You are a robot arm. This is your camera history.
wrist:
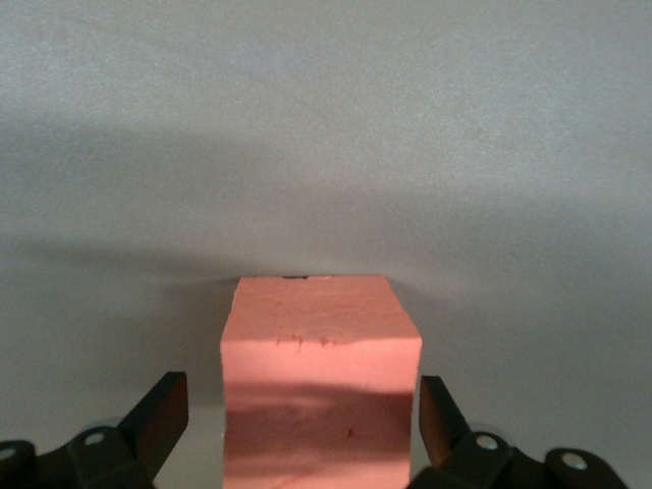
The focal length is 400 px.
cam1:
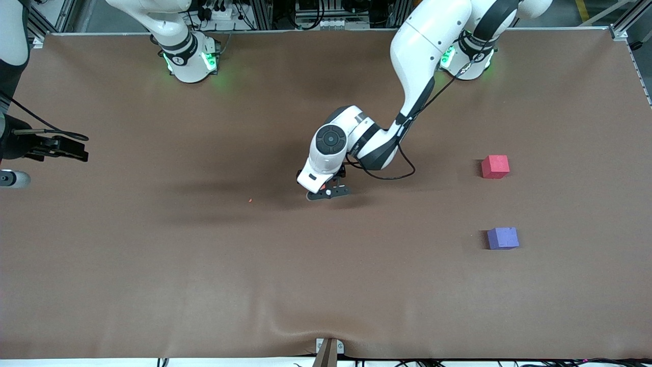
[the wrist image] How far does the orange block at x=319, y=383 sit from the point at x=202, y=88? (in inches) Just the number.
4.5

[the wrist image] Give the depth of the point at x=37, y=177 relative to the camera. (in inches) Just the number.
6.0

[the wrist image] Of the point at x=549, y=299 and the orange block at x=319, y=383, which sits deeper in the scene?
point at x=549, y=299

